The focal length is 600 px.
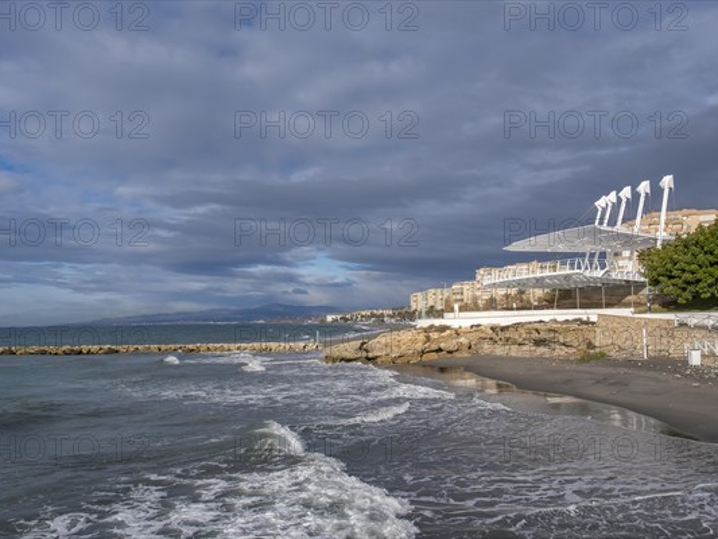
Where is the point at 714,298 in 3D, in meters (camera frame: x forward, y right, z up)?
(39.99, 23.74, -1.94)

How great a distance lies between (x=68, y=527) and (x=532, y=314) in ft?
129

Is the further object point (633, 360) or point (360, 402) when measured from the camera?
point (633, 360)

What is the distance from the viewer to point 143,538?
9.25 meters

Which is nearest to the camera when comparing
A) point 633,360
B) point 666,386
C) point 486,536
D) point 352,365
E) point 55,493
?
point 486,536

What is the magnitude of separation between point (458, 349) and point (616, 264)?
74.9 ft

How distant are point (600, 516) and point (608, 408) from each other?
10.2 metres

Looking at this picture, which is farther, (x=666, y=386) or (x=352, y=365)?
(x=352, y=365)

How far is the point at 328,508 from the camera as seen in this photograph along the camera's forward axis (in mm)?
10170

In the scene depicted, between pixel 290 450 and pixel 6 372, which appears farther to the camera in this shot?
pixel 6 372

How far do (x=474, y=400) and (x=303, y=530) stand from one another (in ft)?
43.8

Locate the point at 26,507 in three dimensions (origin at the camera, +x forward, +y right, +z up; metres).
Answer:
(11.12, -6.09, -4.35)

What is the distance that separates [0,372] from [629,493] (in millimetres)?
46945

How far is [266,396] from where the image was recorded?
25.7m

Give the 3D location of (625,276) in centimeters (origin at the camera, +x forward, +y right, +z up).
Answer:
(4426, 1967, -56)

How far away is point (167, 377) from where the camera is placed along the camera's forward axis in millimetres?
36896

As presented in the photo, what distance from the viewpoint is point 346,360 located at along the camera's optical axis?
44.4m

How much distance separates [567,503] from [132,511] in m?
7.39

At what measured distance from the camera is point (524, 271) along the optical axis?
52.0 m

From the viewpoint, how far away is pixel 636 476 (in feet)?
36.7

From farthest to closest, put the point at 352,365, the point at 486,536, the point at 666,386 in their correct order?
the point at 352,365 > the point at 666,386 > the point at 486,536

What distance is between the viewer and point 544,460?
12717 mm

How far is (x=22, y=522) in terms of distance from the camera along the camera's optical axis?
10345 mm
